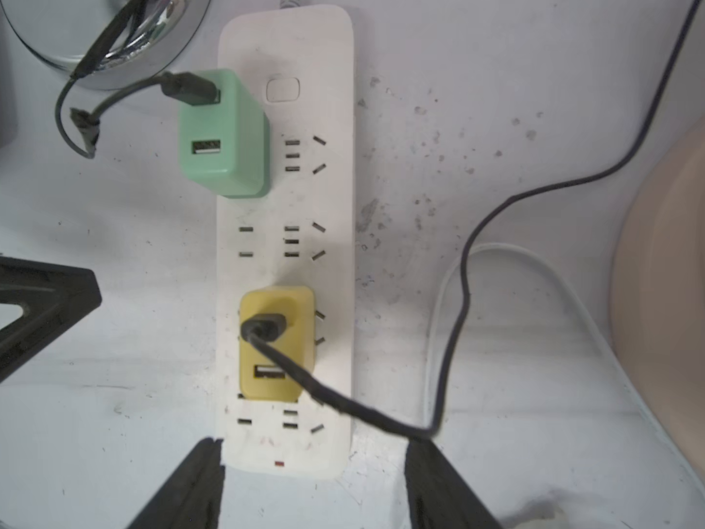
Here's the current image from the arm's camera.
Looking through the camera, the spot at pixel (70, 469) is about 205 mm away.
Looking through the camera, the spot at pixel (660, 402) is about 169 mm away.
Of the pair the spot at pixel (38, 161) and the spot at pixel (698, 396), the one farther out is the spot at pixel (38, 161).
